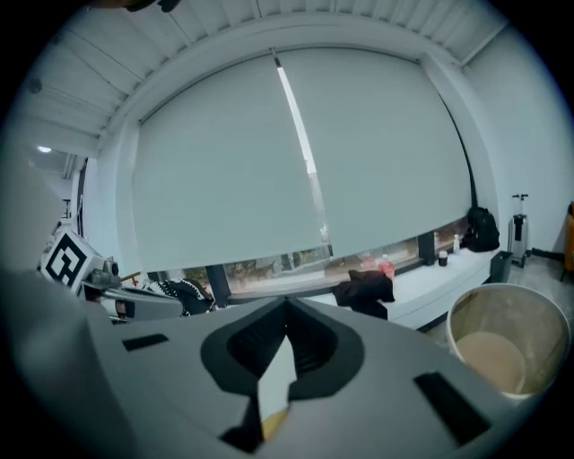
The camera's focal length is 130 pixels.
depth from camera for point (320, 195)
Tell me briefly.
The depth is 29.6 inches.
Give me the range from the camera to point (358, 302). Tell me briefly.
The camera is 25.1 inches from point (358, 302).
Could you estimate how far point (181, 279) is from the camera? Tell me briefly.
The depth is 24.3 inches.
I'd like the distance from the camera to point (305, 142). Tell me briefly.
It's 28.9 inches away.
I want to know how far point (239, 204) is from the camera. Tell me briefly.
About 31.3 inches.
